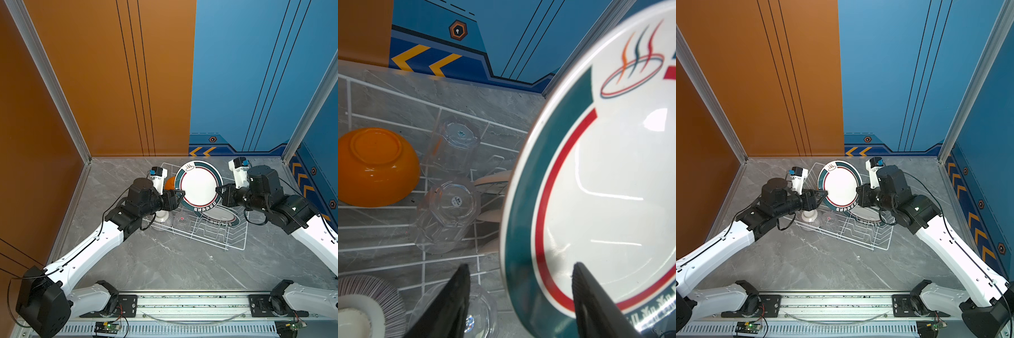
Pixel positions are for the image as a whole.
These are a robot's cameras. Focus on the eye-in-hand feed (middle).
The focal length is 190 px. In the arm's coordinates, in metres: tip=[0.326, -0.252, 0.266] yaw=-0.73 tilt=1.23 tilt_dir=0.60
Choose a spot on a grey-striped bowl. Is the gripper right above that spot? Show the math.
Grey-striped bowl: at (338, 307)
Where the gripper would land: (521, 275)
Gap right in the image ≈ -0.080 m
Gap up in the image ≈ -0.002 m
Image right, in the arm's axes = (cos(yaw), sin(yaw)) = (cos(-0.73), sin(-0.73)) = (0.745, -0.667)
Image up, in the arm's axes = (-sin(yaw), cos(yaw)) = (0.667, 0.745)
Move = gap right · image right + gap up · image up = -0.080 · (0.745, -0.667) + (-0.002) · (0.667, 0.745) = (-0.061, 0.052) m
Target = tip + move = (0.326, -0.252) + (-0.061, 0.052) = (0.265, -0.200) m
Distance to move = √((-0.061)² + 0.052²) = 0.080 m
Lined up (within 0.02 m)? 0.080 ≥ 0.02, so no
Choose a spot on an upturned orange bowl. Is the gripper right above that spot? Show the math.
Upturned orange bowl: at (370, 167)
Where the gripper would land: (521, 275)
Gap right in the image ≈ -0.114 m
Gap up in the image ≈ 0.136 m
Image right, in the arm's axes = (cos(yaw), sin(yaw)) = (cos(-0.73), sin(-0.73)) = (0.745, -0.667)
Image up, in the arm's axes = (-sin(yaw), cos(yaw)) = (0.667, 0.745)
Move = gap right · image right + gap up · image up = -0.114 · (0.745, -0.667) + 0.136 · (0.667, 0.745) = (0.006, 0.177) m
Target = tip + move = (0.326, -0.252) + (0.006, 0.177) = (0.332, -0.075) m
Distance to move = √(0.006² + 0.177²) = 0.177 m
Lined up (within 0.02 m)? 0.177 ≥ 0.02, so no
